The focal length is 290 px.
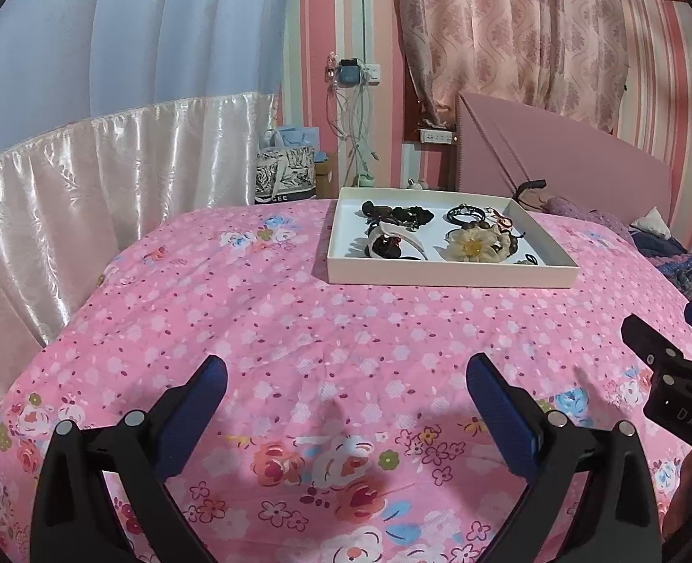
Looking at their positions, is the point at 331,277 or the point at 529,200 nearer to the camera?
the point at 331,277

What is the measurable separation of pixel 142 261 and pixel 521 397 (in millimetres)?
460

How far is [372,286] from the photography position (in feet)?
1.06

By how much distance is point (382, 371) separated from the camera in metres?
0.23

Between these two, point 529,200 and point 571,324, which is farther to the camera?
point 529,200

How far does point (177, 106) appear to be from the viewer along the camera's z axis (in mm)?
441

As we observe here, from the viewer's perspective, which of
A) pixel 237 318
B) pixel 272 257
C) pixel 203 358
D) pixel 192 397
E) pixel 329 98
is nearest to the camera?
pixel 192 397

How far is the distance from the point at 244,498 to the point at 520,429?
0.543 ft

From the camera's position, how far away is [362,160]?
1.24 m

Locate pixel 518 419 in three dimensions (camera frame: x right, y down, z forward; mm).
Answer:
(49, 39, 66)

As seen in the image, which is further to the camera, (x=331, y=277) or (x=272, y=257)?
(x=272, y=257)

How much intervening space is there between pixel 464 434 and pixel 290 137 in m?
1.21

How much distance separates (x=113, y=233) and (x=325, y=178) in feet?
2.67

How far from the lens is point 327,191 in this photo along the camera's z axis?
110.4cm

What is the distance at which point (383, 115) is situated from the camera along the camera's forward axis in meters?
1.13

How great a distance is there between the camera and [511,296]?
0.31 meters

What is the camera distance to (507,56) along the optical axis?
875 mm

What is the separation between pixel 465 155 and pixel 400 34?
615 millimetres

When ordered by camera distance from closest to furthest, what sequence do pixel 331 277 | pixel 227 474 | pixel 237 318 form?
pixel 227 474 < pixel 237 318 < pixel 331 277

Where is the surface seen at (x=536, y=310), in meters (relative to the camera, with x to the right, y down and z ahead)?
(0.219, 0.034, 0.283)

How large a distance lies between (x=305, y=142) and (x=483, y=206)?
0.89 m

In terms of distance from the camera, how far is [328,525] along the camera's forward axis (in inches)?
5.01

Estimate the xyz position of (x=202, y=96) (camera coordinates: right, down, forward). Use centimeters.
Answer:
(-31.8, -40.8, 49.4)
